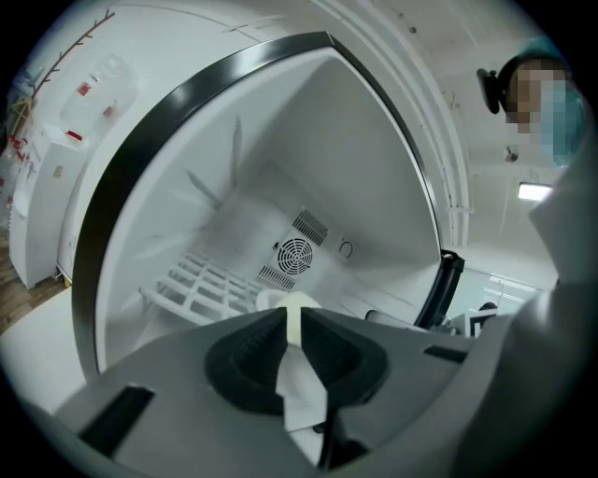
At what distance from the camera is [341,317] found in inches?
3.22

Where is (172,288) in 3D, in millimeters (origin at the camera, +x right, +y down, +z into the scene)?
(-106, 43, 92)

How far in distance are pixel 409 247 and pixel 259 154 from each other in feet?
1.054

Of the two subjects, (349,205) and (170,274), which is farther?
(349,205)

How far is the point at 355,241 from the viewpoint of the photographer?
0.369m

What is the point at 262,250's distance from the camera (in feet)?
0.885

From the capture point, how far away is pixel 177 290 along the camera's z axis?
0.096 meters

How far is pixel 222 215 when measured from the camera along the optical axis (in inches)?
8.88

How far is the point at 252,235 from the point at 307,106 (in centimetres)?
21.8

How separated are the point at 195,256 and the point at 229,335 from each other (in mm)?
180

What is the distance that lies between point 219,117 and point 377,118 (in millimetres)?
134

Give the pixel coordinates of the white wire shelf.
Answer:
(202,286)

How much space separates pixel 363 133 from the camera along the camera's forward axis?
12.1cm

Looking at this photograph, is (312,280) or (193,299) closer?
(193,299)

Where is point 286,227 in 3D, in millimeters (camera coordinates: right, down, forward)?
(-24, -22, 284)

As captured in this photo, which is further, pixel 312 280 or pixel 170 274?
pixel 312 280

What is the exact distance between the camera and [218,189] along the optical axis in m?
0.126

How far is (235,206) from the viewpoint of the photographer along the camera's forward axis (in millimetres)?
236
